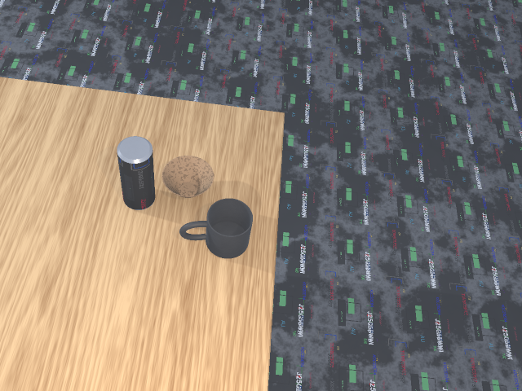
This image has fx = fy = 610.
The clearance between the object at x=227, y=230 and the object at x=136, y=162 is 83mm.
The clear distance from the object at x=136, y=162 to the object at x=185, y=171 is 13mm.
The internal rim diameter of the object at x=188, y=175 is 83mm.
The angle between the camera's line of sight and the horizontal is 54°.
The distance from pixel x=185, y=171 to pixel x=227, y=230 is 130mm.
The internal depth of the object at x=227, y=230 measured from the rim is 66mm.
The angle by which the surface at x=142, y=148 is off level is 0°.
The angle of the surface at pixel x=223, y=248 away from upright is 0°.
